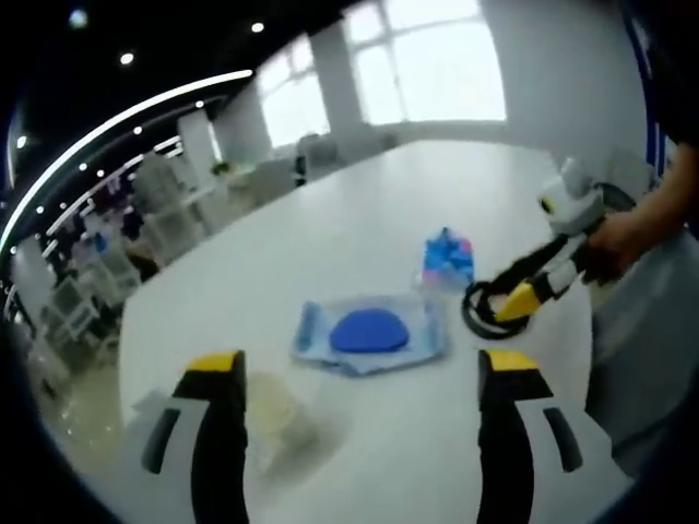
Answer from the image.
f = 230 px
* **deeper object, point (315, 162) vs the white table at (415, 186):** point (315, 162)
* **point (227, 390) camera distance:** 6 centimetres
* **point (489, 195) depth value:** 64 centimetres
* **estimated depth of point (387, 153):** 153 centimetres
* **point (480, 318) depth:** 29 centimetres
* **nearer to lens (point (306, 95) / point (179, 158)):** point (306, 95)
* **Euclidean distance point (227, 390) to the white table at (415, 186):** 86 centimetres
